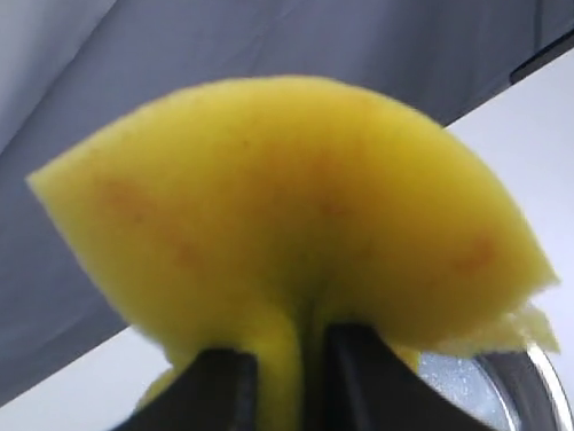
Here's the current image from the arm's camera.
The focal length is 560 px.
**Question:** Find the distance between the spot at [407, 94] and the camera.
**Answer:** Around 1.109 meters.

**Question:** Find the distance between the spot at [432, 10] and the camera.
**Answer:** Around 1.018 meters.

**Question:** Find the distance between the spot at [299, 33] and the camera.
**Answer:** Around 0.945 meters.

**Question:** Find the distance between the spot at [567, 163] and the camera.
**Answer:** Around 0.434 meters.

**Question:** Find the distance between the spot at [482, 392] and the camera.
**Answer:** Around 0.340 meters.

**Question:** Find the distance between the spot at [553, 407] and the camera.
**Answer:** Around 0.299 meters.

